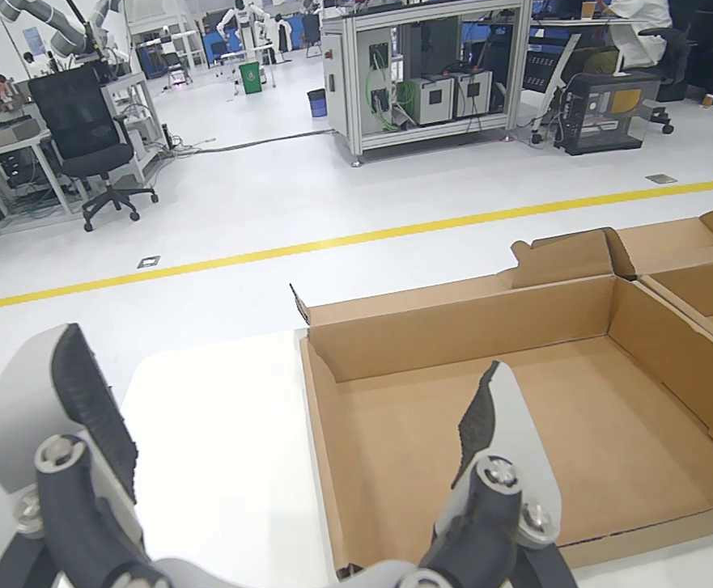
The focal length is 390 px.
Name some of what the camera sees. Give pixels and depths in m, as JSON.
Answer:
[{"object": "cardboard boxes", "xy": [610, 423], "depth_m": 0.348}]

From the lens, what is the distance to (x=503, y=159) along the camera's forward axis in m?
2.97

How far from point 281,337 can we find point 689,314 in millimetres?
393

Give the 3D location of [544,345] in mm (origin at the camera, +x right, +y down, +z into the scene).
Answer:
(193, 55, 432)

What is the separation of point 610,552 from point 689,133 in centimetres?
391.2

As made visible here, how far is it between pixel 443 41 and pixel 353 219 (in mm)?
1908

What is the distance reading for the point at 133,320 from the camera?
1.74m

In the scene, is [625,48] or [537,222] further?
[625,48]

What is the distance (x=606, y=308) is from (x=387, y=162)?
9.354 ft

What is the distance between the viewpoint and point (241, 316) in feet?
5.61

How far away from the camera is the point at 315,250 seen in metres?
2.15

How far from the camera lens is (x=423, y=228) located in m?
2.24

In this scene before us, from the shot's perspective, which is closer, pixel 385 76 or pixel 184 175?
pixel 385 76

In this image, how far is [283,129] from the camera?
13.409 ft

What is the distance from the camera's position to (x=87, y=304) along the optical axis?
1.88 meters

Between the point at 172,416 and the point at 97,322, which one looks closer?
the point at 172,416

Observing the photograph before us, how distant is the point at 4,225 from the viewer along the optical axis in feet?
9.81

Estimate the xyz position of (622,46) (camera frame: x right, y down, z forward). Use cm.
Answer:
(184.6, -172.0, 306.9)
